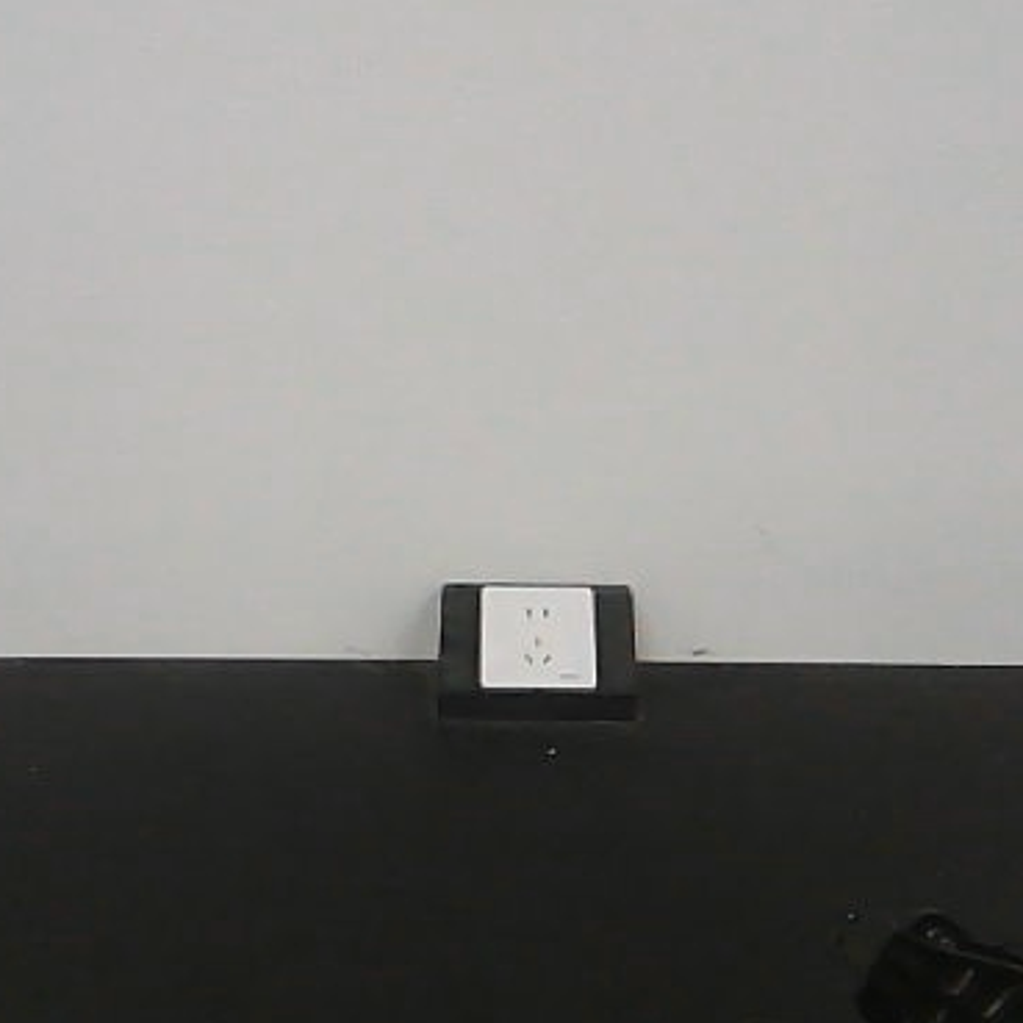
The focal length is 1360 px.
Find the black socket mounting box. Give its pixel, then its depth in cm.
(616, 697), 99.1 cm
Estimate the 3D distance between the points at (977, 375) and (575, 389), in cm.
29.1
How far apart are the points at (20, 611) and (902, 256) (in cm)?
71.2
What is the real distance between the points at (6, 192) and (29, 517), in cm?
23.9
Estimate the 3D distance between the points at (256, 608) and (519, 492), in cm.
22.7
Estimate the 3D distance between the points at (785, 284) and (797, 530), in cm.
18.8
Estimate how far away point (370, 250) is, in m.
0.947
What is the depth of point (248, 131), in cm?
91.4
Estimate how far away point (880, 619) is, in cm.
106.3
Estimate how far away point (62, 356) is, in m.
0.981
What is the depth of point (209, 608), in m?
1.064
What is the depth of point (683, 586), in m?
1.053
